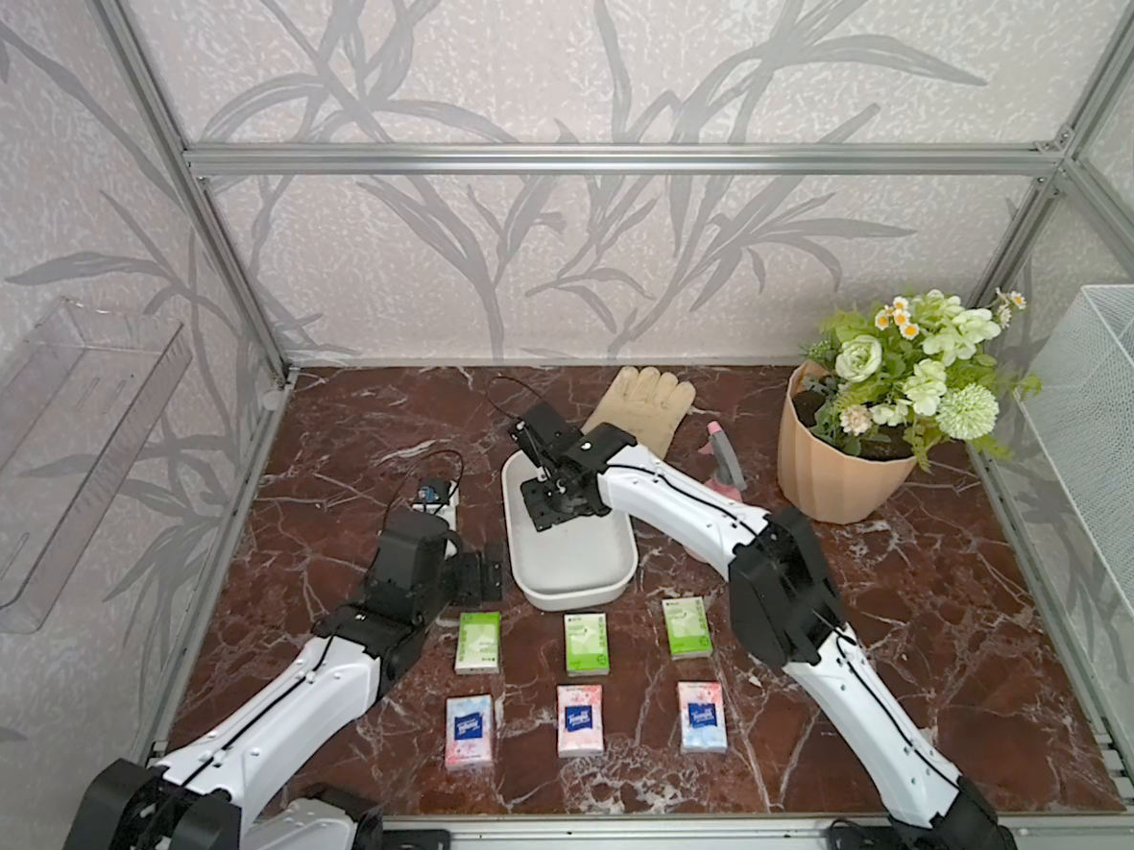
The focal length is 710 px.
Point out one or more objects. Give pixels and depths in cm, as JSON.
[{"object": "pink blue Tempo pack", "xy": [470, 719], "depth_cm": 82.2}, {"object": "pink Tempo pack", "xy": [579, 705], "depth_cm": 83.6}, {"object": "artificial green white flowers", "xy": [860, 376], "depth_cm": 86.0}]
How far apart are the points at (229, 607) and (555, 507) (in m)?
0.464
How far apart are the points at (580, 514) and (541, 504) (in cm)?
5.3
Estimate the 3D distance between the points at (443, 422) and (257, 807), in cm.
73.2
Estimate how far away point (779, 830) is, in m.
0.785
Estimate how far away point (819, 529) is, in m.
1.024
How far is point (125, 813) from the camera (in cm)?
41.4
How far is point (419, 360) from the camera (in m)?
1.262
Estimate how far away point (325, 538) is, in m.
1.014
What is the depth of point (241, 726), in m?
0.487
